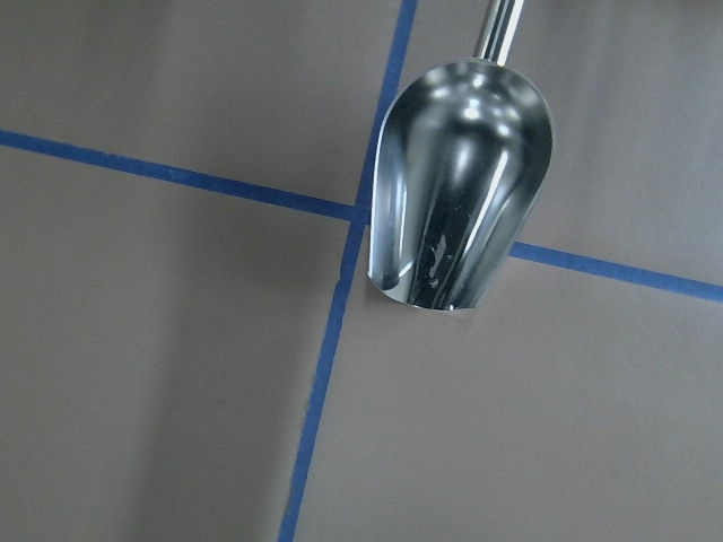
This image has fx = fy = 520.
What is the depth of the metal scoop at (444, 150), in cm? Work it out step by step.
Real span ≈ 9.7 cm
Endpoints: (376, 143), (549, 163)
Apparent span = √((549 - 376)² + (163 - 143)²) = 174 px
Depth = focal length · real span / apparent span = 520 · 9.7 / 174 = 29.0 cm
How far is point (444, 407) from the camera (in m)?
0.338
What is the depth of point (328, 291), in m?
0.338
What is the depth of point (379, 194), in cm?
30.5
